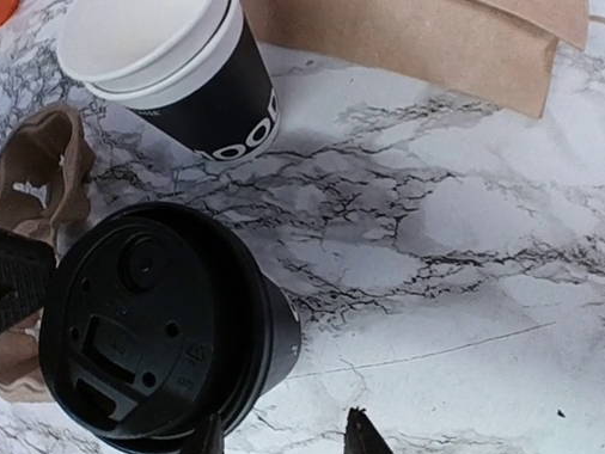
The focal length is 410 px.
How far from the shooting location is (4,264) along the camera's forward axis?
0.384 feet

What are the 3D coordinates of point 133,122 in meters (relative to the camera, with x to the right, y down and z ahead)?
(-0.130, -0.081, 0.294)

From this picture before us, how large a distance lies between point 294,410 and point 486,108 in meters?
0.210

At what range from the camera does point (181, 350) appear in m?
0.109

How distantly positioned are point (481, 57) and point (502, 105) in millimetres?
32

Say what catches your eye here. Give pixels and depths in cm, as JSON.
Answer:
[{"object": "coffee", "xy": [162, 325], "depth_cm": 11.3}]

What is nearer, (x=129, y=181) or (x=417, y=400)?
(x=417, y=400)

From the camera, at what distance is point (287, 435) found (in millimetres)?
210

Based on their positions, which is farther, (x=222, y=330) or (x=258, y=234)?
(x=258, y=234)

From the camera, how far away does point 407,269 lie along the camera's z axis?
21.9cm

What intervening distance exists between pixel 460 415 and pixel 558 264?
0.097m

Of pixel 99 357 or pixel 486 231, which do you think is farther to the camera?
pixel 486 231

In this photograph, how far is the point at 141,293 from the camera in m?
0.118

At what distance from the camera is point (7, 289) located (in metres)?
0.131

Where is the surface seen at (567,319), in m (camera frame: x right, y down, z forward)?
(0.145, 0.050, 0.190)

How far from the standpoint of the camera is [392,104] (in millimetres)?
247

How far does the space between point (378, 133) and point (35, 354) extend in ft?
0.958

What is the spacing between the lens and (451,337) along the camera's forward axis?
0.670 ft
